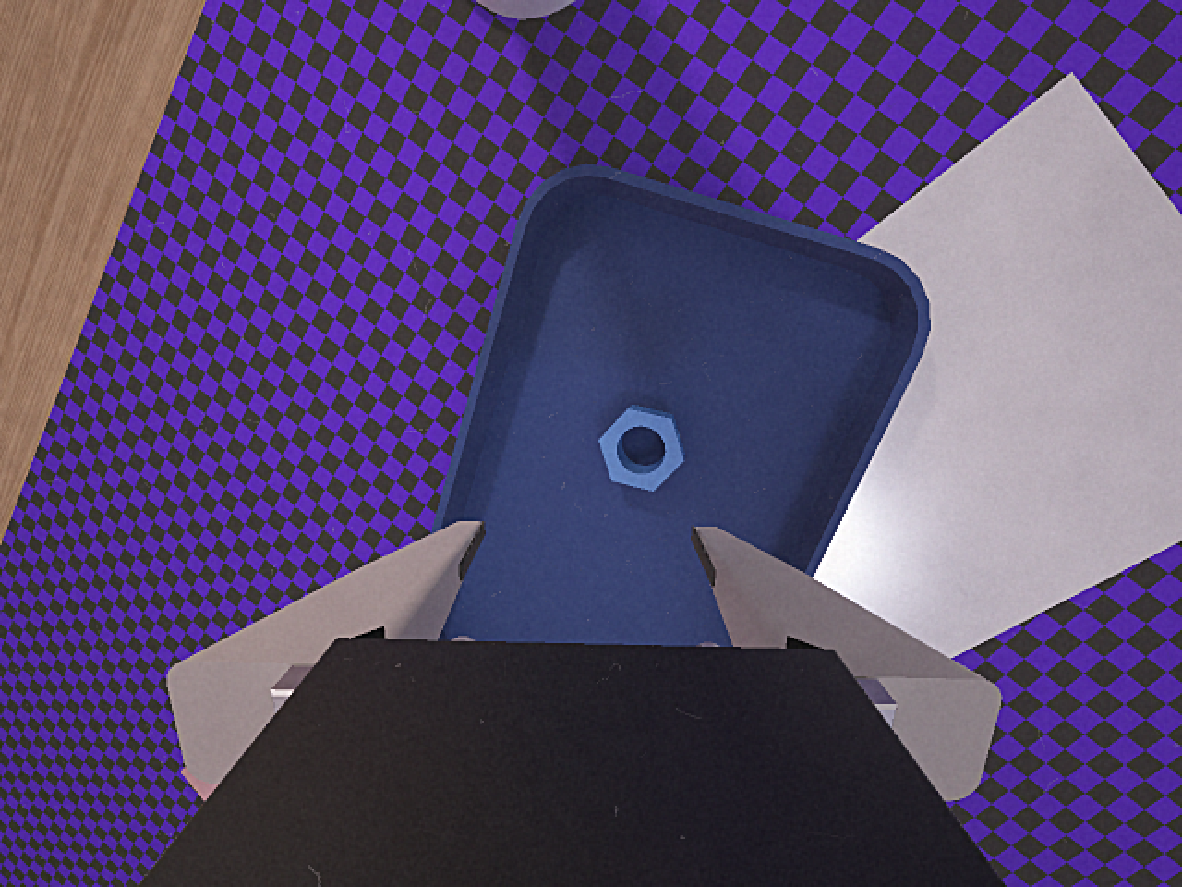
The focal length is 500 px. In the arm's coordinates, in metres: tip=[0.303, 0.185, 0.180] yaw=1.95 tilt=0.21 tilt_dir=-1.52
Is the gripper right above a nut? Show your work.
Nut: pixel (630, 468)
Going straight down, the gripper lands at: (634, 453)
Offset right in the image ≈ 0.000 m
Offset up in the image ≈ -0.004 m
Image right, in the arm's axes = (cos(yaw), sin(yaw)) = (cos(1.95), sin(1.95)) = (-0.370, 0.929)
Image up, in the arm's axes = (-sin(yaw), cos(yaw)) = (-0.929, -0.370)
Move = offset right × image right + offset up × image up = 0.000 × (-0.370, 0.929) + (-0.004) × (-0.929, -0.370) = (0.004, 0.001) m
Goal = tip + move = (0.303, 0.185) + (0.004, 0.001) = (0.307, 0.186) m
Length of the move = √(0.004² + 0.001²) = 0.004 m
Lined up (within 0.02 m)? 0.004 < 0.02, so yes
